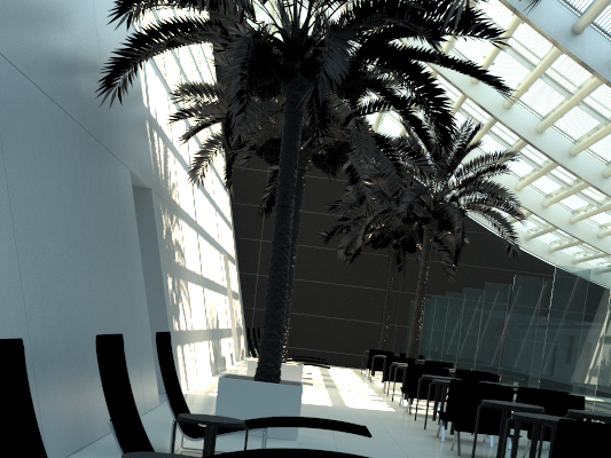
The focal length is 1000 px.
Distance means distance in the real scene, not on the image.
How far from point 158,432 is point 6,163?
4.00 m

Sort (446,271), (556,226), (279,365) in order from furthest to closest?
(446,271) → (556,226) → (279,365)

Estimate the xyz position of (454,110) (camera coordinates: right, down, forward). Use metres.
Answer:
(3.96, -3.05, 27.76)

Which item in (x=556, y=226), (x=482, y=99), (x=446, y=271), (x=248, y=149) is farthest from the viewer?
(x=446, y=271)

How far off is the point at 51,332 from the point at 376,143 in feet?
33.5

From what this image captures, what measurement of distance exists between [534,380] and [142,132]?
7590 mm

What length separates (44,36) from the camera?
1018cm

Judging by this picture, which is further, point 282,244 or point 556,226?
point 556,226

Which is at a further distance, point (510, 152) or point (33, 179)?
point (510, 152)

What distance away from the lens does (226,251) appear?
3174cm

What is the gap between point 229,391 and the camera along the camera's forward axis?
11.7 meters

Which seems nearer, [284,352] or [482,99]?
[284,352]

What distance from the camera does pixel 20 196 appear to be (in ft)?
27.4

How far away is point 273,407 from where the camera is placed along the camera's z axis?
38.2 feet

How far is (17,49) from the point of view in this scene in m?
9.05

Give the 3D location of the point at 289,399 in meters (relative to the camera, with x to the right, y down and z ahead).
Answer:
(-0.19, 1.97, 11.64)

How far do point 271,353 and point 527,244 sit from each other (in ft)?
84.8

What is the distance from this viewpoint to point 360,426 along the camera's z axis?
9.67m

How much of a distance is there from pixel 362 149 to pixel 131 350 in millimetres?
5857

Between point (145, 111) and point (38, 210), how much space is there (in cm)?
811

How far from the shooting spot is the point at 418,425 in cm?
1560

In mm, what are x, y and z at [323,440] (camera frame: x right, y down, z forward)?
(218, 2544, 11989)

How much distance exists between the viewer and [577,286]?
14588 millimetres
